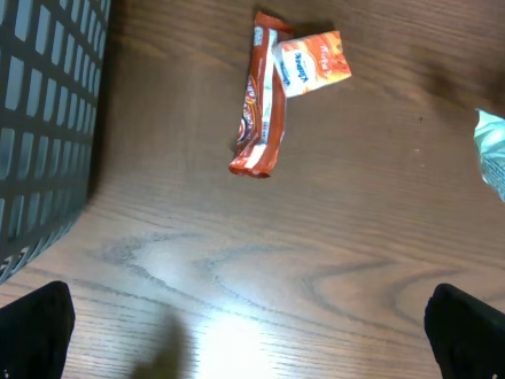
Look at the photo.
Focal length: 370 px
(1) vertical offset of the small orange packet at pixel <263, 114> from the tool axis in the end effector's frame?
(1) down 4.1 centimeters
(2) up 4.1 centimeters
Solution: 1
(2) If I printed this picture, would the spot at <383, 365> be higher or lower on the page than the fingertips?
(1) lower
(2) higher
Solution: 1
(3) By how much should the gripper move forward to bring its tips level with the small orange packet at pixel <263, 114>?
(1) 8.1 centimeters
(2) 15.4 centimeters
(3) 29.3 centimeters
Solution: 3
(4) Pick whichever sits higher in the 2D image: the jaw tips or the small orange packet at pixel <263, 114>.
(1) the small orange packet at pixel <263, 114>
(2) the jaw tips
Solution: 1
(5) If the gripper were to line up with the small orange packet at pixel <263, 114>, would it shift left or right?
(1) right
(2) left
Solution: 1
